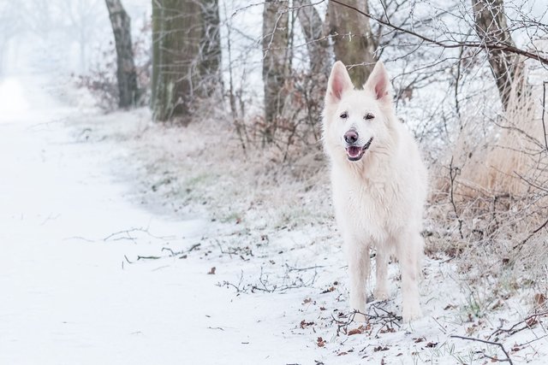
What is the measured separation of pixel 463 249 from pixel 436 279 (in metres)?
0.43

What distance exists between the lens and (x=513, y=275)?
372 centimetres

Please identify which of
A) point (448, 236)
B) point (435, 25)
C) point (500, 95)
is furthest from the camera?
point (500, 95)

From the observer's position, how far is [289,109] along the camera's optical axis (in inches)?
369

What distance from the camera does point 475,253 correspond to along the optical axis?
4.38 m

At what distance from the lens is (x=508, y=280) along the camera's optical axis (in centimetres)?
368

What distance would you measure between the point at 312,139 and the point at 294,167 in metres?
0.61

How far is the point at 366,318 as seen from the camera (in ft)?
13.2

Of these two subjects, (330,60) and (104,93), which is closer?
(330,60)

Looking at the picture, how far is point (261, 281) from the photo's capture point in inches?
194

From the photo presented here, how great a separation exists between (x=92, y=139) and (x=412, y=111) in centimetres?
1059

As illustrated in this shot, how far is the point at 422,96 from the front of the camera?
27.4 feet

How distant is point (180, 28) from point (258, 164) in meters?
7.14

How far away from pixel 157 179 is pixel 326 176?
3349 mm

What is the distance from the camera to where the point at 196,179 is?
935 cm

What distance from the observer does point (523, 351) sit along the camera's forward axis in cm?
278

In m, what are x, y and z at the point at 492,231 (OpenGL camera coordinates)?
(1.61, -0.36, -4.78)

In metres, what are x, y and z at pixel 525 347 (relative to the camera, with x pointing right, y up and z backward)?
(1.07, -0.71, -2.78)

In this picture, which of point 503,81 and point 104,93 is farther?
point 104,93

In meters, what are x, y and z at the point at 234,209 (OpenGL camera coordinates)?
(-0.47, -0.32, -7.62)

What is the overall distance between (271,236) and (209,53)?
8.21m

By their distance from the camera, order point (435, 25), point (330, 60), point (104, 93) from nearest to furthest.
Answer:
point (435, 25)
point (330, 60)
point (104, 93)
